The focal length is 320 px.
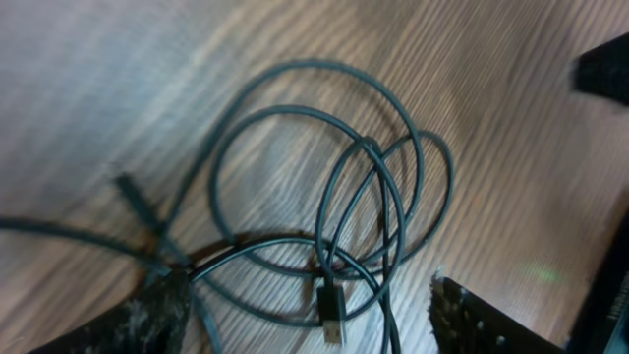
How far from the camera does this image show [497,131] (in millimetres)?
234

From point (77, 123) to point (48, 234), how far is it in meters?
0.050

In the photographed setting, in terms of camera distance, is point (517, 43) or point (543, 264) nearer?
point (517, 43)

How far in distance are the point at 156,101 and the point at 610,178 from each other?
374mm

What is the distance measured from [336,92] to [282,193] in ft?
0.214

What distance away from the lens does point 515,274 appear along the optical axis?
25.0cm

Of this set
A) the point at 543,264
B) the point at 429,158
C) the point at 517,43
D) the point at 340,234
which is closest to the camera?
the point at 340,234

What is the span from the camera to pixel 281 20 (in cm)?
17.0

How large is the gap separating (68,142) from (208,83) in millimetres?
67

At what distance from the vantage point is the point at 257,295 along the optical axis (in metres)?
0.174

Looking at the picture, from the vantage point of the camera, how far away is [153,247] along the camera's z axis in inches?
6.04

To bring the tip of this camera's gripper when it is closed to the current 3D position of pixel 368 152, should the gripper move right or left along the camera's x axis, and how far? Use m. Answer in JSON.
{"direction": "right", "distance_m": 0.032}

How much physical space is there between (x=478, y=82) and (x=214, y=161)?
18.6 centimetres

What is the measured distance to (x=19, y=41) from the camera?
0.130 m

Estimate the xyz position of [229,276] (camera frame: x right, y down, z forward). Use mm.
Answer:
(-45, 52, 168)

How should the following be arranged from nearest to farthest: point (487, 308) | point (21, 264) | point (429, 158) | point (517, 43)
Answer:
point (487, 308)
point (21, 264)
point (429, 158)
point (517, 43)

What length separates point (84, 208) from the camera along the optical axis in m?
0.142

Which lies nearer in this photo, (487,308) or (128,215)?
(487,308)

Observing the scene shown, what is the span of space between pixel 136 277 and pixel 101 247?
0.021 m

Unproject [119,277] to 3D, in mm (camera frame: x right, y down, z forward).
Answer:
(-92, 47, 149)

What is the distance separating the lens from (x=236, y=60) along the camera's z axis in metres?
0.162

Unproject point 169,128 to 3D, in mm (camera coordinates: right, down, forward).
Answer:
(-70, -24, 153)

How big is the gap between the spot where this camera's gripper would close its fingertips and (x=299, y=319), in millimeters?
101

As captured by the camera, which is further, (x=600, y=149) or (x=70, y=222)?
(x=600, y=149)

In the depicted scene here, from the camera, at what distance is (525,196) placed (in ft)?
0.816

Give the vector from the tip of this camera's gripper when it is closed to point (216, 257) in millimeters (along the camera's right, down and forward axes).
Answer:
(-50, 7, 69)

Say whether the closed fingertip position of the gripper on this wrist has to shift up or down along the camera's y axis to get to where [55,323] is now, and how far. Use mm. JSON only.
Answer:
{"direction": "down", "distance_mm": 31}
